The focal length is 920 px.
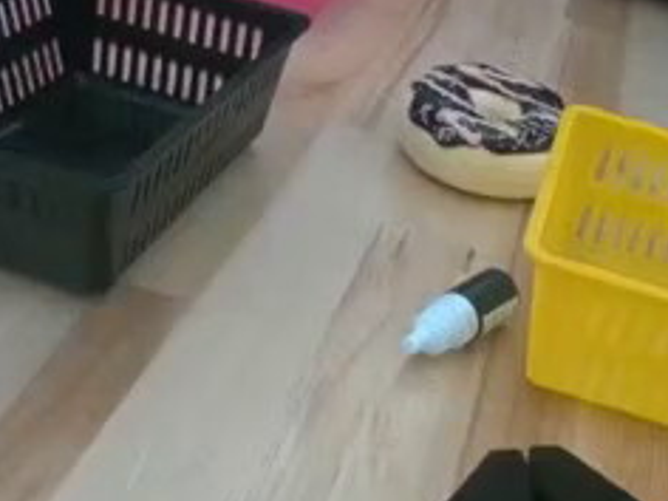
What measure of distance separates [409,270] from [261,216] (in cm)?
6.1

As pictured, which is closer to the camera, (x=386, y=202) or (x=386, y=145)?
(x=386, y=202)

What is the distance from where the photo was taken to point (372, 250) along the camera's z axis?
1.151 ft

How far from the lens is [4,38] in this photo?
0.375 metres

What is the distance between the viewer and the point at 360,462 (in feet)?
0.864

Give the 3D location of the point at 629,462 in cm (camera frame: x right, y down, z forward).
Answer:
(9.3, 6.7, 27.5)

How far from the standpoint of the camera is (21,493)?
24.2 centimetres

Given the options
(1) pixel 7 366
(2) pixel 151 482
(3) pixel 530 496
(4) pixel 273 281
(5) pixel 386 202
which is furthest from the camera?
(5) pixel 386 202

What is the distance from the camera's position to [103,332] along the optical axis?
295 millimetres

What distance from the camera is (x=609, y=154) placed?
34.5cm

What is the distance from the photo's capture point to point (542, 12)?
1.948ft

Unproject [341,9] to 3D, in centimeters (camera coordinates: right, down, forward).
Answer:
(0.6, -13.7, 54.4)

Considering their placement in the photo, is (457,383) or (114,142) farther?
(114,142)

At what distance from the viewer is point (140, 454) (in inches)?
10.11

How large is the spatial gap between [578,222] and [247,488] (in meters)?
0.181

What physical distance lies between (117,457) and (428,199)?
183 millimetres

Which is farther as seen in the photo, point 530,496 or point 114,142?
point 114,142

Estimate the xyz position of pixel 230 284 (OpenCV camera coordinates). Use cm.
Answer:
(-3.4, 1.2, 32.3)

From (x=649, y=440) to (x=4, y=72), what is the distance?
10.92 inches

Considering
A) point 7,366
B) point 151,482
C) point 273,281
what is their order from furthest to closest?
point 273,281, point 7,366, point 151,482

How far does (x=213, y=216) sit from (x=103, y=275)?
0.222 ft

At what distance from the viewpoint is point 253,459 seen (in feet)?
0.853

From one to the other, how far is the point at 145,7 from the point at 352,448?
8.77 inches
